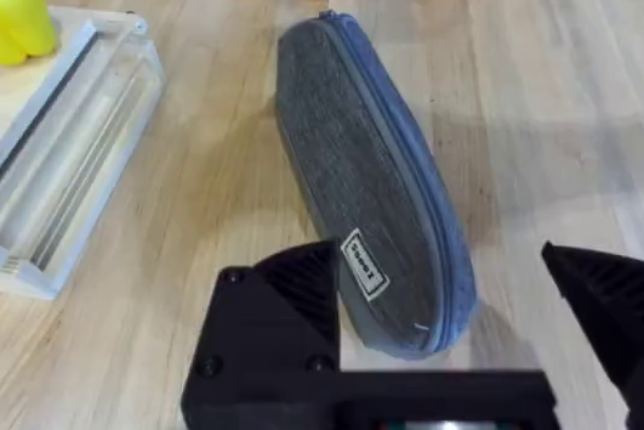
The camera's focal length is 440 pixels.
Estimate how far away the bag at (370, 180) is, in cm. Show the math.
Real size ≈ 18.5 cm
Endpoints: (310, 20), (434, 351)
Size in pixels = √((434 − 310)² + (351 − 20)²) = 353 px
Depth = focal length × real size / size in pixels = 440 × 18.5 / 353 = 23.1 cm
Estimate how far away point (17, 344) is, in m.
0.251
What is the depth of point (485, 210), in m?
0.316
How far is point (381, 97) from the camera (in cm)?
20.9
